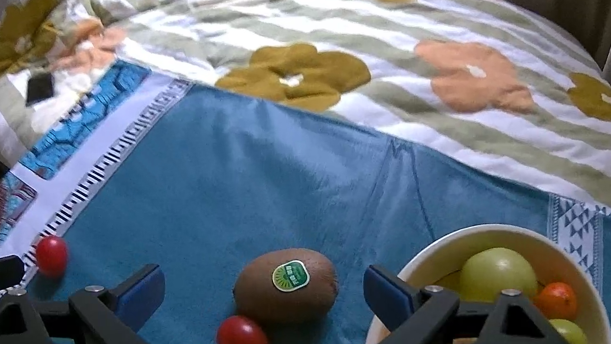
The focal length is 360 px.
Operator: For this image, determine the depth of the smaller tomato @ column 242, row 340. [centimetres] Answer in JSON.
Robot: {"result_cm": 19.7}
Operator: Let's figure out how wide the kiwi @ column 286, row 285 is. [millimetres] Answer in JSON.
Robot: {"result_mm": 46}
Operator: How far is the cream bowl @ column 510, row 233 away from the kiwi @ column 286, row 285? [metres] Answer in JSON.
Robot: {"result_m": 0.163}
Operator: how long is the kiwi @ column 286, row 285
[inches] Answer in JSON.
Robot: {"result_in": 2.6}
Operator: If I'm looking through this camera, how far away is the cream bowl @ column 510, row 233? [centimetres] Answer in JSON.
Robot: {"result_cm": 20.5}
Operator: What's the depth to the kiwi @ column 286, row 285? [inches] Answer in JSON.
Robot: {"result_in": 8.0}
